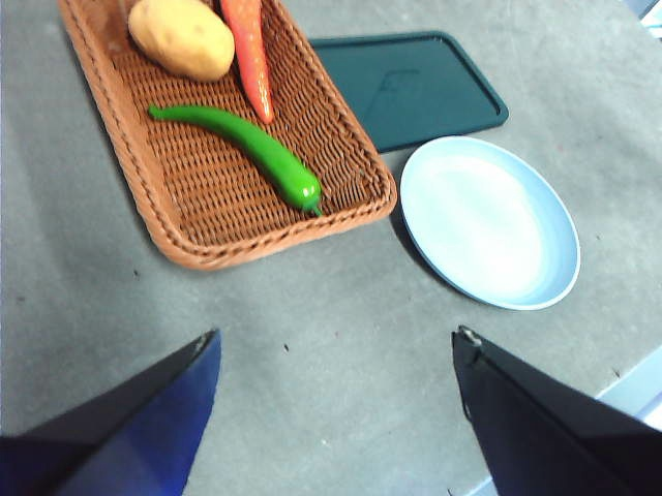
the depth at the pepper seen at [243, 143]? Round it. Tell me briefly.
Answer: Maybe 15 inches.
Judging from the image, how far is the point at [107, 245] from the pepper seen at [243, 143]? Round it. Tell me briefly.
Answer: Around 5 inches, point to point.
Say whether the point at [457, 185] sits closer to the lens than the point at [109, 401] does.
Answer: no
